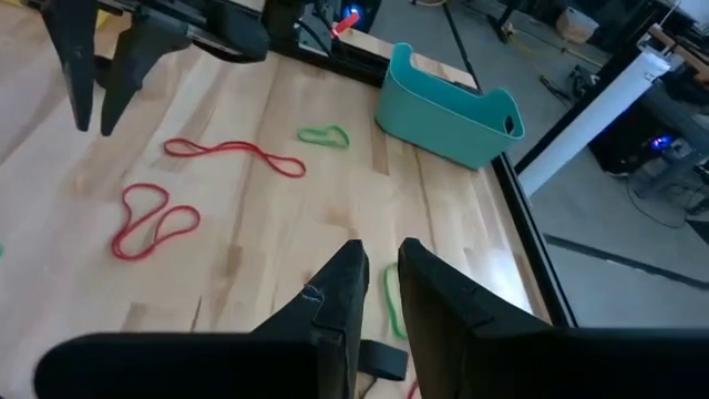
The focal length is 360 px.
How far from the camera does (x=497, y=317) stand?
0.06 metres

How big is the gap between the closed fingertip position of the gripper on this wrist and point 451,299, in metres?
0.04

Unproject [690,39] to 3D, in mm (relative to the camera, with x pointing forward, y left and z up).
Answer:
(2657, -2520, 1179)

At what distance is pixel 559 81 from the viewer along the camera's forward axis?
3457 millimetres

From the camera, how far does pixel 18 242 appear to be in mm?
251

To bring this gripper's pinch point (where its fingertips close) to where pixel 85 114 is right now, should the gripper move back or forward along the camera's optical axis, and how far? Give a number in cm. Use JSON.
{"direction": "forward", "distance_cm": 10.1}

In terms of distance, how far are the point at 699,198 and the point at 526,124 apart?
1545mm

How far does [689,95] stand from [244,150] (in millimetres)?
3612

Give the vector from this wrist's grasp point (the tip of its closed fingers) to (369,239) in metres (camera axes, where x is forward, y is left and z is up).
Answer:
(0.262, -0.007, -0.025)

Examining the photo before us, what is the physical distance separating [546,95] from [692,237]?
1.52m

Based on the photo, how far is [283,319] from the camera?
0.06 meters

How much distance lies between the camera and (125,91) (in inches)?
8.70

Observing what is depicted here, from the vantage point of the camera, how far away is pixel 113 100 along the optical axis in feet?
0.72

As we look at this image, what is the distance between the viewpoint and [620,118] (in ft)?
8.81

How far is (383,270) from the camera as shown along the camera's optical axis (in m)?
0.35

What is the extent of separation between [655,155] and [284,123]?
3168 millimetres

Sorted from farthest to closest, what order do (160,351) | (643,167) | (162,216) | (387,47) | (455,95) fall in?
(643,167)
(387,47)
(455,95)
(162,216)
(160,351)

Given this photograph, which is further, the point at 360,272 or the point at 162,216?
the point at 162,216

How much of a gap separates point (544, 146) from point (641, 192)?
156.6 centimetres

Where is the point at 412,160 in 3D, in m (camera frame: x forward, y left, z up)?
(0.488, -0.082, 0.051)

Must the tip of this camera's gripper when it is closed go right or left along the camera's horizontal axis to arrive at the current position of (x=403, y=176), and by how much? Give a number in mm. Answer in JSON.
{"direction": "right", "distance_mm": 55}

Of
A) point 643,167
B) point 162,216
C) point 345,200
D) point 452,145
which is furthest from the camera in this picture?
point 643,167

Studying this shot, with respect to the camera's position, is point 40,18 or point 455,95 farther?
point 455,95

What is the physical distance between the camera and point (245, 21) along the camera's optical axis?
242 millimetres

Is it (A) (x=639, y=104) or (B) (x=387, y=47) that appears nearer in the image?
(B) (x=387, y=47)

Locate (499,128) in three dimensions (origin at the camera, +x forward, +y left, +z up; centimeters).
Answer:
(54.9, -22.5, 10.7)

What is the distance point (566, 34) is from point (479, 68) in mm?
2103
